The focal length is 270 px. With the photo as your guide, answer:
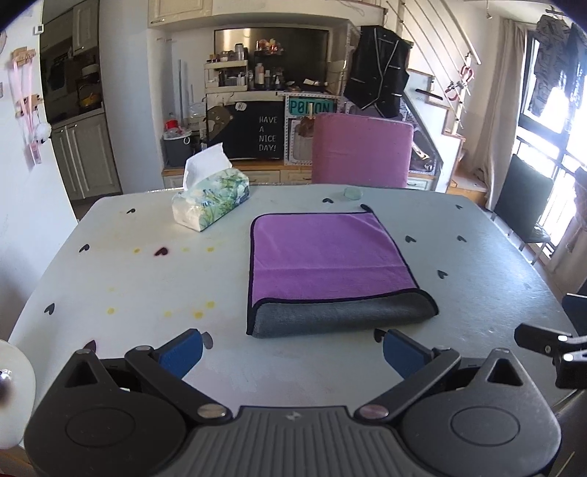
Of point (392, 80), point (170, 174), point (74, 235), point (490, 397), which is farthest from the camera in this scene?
point (170, 174)

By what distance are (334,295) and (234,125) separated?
194.1cm

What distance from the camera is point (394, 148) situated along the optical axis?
1815 mm

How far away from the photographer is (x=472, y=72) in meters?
1.483

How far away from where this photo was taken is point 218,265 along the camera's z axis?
48.3 cm

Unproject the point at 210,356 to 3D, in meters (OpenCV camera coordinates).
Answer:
(-0.111, 0.121, 0.349)

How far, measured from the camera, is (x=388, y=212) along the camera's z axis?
0.655 m

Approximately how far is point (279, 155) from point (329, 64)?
987mm

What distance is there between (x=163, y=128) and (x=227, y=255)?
207.3 cm

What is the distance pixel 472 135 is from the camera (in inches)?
91.47

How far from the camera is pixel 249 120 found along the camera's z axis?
1886mm

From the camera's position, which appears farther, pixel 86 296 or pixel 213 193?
pixel 213 193

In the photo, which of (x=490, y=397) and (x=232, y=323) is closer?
(x=490, y=397)

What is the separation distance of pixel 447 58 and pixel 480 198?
1531 millimetres

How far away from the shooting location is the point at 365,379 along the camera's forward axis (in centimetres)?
33.2

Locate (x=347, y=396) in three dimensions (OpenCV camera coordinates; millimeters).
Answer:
(70, 164, 314)

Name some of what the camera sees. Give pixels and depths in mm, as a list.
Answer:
- counter (128, 279): 441 mm
- plush purple-and-grey folded towel (327, 264): 492 mm

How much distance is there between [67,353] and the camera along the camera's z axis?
1.021 feet
